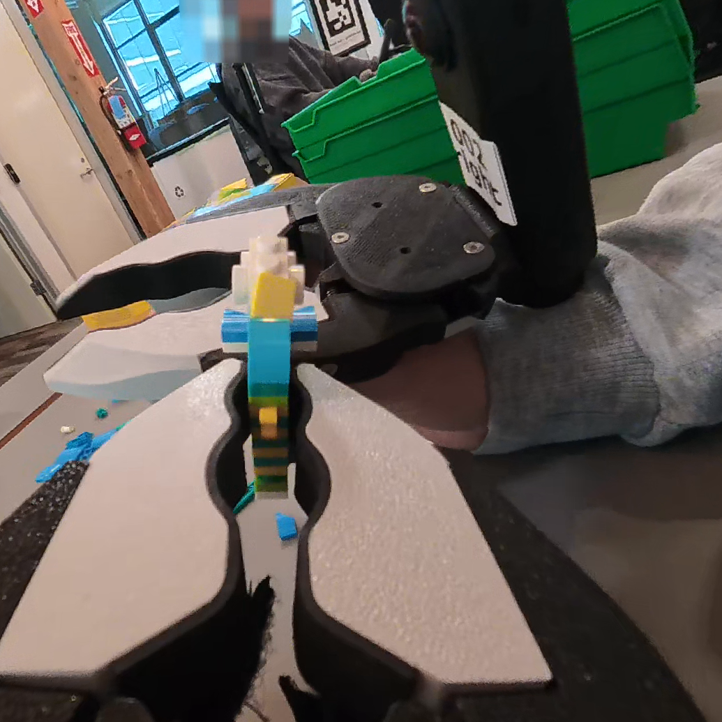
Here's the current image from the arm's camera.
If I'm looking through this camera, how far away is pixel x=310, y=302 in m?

0.176 metres.

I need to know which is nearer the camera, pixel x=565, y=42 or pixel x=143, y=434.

Pixel x=143, y=434.

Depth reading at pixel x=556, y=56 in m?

0.155 metres.

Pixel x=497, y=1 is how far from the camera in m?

0.143 metres.

